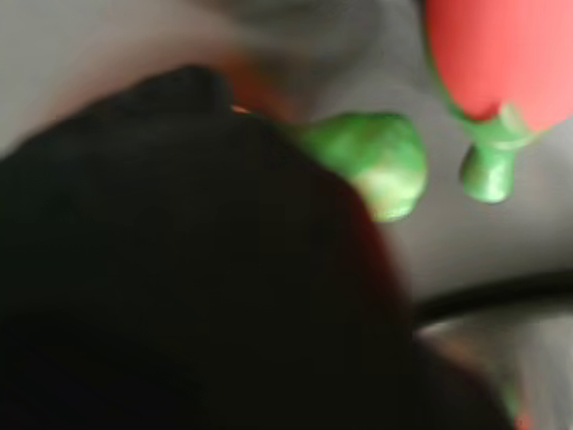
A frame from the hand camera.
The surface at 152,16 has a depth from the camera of 5.3 inches.
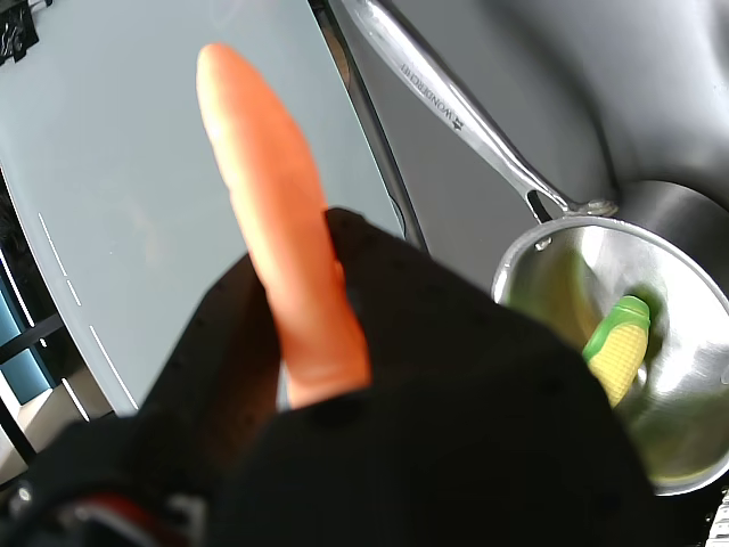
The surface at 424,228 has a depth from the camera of 21.4 inches.
